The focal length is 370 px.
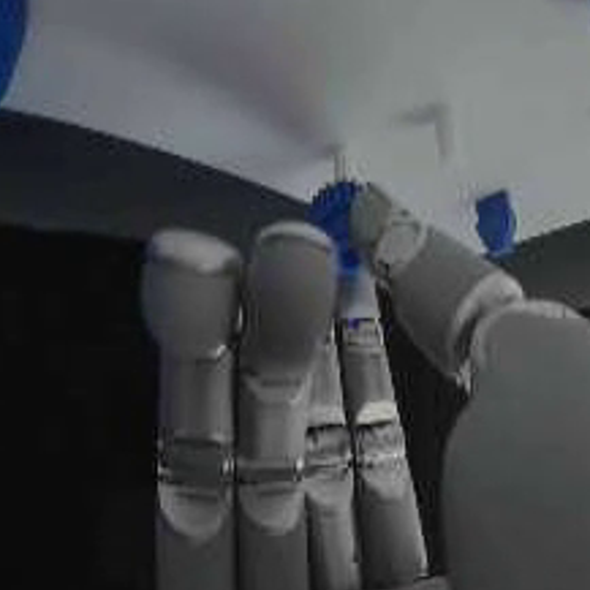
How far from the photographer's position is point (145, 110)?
0.374 ft

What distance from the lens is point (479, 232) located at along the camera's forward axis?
16.6 cm

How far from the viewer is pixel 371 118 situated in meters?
0.122

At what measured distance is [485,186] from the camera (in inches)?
6.25

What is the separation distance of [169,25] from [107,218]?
115 millimetres

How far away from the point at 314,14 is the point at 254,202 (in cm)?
10.3

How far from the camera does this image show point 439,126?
0.389 feet

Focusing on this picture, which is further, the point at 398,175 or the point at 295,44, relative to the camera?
the point at 398,175

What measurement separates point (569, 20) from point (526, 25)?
12mm

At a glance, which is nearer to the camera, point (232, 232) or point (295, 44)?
point (295, 44)

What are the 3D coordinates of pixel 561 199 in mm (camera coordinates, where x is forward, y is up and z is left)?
(160, 48, -138)

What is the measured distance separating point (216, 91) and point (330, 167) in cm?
5.6

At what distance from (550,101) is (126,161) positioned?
16.0cm

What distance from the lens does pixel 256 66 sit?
4.05 inches

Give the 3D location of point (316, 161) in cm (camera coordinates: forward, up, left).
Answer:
(14.5, 4.2, -0.7)

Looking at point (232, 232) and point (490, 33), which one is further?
point (232, 232)

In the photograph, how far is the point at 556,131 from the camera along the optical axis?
11.5 cm

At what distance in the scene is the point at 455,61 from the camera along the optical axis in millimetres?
96

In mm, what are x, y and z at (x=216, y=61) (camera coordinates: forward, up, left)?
(100, 52, 25)

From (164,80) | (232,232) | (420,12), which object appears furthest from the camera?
(232,232)

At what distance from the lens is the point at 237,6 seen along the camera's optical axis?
0.085 m

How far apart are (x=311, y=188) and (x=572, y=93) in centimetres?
10.9

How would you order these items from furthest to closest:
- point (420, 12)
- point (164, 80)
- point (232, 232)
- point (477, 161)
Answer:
point (232, 232), point (477, 161), point (164, 80), point (420, 12)
